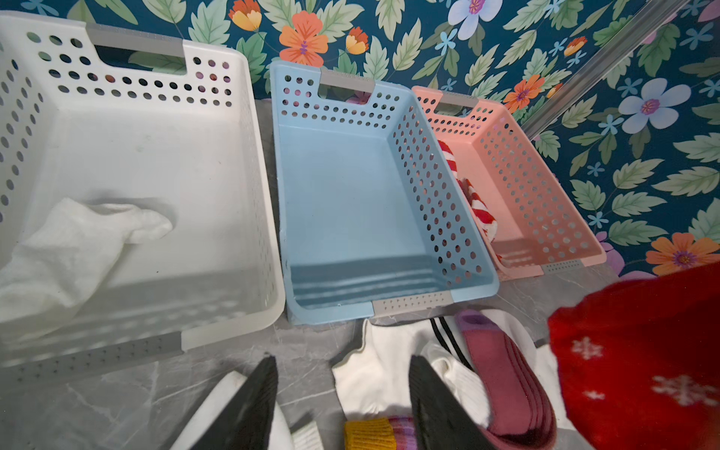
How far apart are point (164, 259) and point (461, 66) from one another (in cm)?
53.9

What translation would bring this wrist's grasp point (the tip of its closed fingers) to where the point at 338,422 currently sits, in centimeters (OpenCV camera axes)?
(-0.8, 11.6, 13.2)

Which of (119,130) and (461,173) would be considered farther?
(461,173)

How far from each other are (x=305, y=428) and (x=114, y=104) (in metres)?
0.383

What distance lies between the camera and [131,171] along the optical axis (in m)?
0.268

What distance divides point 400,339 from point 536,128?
0.659m

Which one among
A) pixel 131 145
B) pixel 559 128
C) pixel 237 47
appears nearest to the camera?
pixel 131 145

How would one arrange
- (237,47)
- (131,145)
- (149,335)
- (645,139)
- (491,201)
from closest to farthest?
(149,335) → (131,145) → (237,47) → (491,201) → (645,139)

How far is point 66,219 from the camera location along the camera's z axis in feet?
0.655

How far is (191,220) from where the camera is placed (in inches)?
10.45

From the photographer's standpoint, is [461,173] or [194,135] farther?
[461,173]

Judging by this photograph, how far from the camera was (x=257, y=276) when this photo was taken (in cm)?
25.9

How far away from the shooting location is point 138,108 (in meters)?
0.301

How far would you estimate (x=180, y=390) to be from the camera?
20.3cm

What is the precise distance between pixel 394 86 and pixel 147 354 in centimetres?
38.5

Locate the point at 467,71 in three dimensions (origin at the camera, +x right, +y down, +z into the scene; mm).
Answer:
(226, -274, 475)

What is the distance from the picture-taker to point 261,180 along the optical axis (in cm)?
22.1

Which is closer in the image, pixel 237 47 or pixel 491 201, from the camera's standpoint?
pixel 237 47

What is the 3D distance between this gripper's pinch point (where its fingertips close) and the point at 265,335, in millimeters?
172

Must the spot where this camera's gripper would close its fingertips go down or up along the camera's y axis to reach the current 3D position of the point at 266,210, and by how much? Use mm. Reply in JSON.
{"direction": "up", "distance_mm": 62}

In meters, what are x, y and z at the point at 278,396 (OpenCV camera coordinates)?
(-0.020, 0.046, 0.072)

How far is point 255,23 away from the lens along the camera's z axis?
33.2cm

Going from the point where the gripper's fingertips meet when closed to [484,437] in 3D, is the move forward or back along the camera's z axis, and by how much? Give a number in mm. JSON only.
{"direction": "back", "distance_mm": 35}

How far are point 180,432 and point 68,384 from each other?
88 millimetres

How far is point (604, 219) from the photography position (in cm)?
54.9

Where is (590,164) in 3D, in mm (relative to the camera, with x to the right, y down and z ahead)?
(542, -130, 561)

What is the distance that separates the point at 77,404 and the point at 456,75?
24.93 inches
